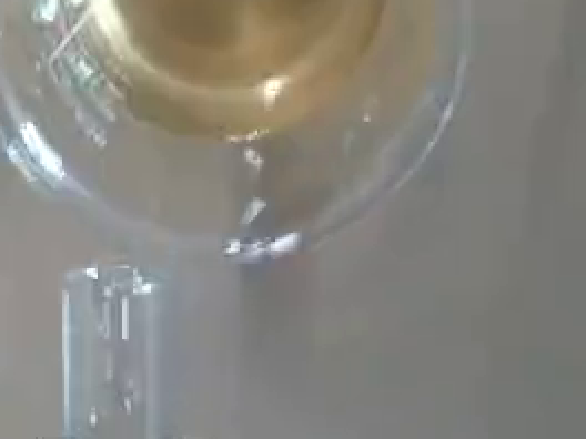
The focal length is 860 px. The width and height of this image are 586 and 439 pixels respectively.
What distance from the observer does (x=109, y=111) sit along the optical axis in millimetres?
221

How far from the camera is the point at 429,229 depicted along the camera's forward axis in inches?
10.29

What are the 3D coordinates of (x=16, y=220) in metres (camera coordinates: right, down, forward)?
(-0.084, 0.000, 0.253)

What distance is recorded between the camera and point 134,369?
0.506 feet

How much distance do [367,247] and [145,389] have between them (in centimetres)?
12.0

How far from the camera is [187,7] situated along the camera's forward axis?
21.0 centimetres

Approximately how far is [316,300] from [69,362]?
0.415 feet

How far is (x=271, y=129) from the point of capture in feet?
0.73

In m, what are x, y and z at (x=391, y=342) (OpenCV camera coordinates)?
(0.030, 0.039, 0.280)

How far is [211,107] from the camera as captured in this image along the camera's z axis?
0.723ft

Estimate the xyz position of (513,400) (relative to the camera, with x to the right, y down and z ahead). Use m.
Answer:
(0.070, 0.059, 0.292)

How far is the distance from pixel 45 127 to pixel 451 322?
138mm

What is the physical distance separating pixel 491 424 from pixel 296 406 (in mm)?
65

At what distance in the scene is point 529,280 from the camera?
27.1cm

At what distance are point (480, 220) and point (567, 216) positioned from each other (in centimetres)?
2.4

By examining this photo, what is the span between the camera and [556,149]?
252mm

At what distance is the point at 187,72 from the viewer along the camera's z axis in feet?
0.71
